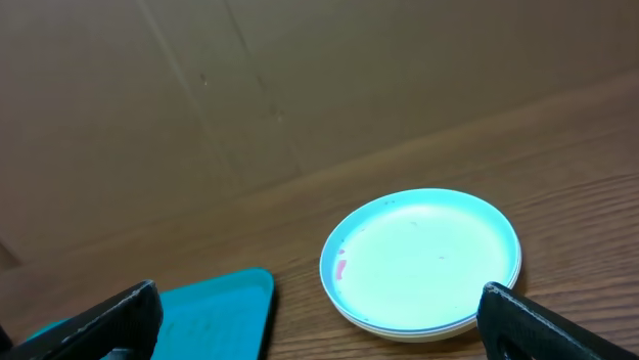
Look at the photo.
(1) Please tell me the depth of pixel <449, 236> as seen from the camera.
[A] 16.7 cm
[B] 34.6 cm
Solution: [B]
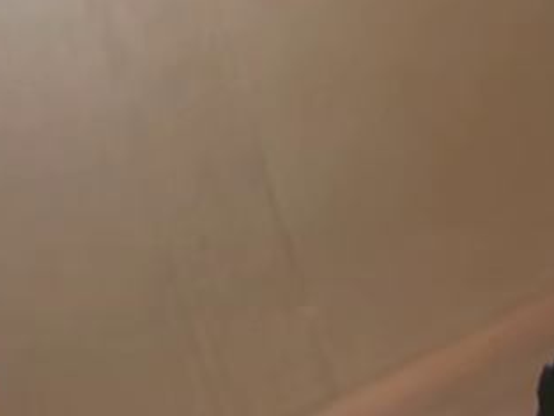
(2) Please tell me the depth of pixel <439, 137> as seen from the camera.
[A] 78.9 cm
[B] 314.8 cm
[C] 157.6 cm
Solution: [A]
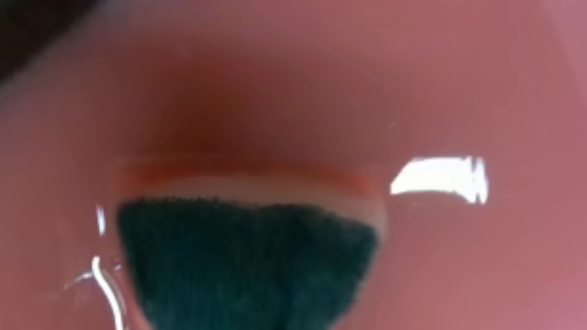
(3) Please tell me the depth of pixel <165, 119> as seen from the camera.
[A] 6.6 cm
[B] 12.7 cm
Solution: [B]
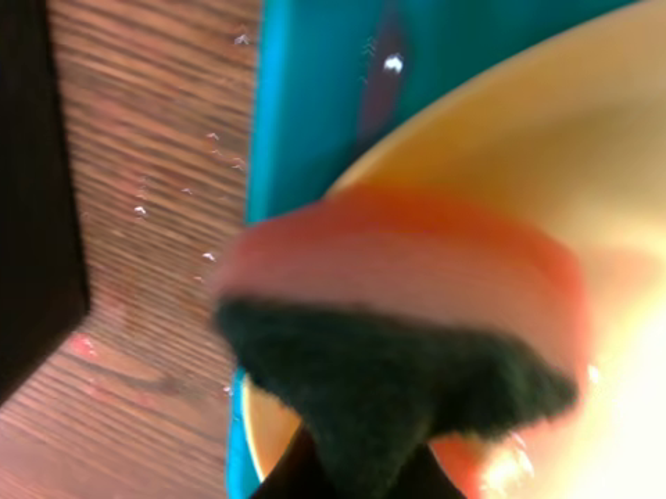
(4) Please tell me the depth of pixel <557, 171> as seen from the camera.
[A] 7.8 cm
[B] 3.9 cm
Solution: [A]
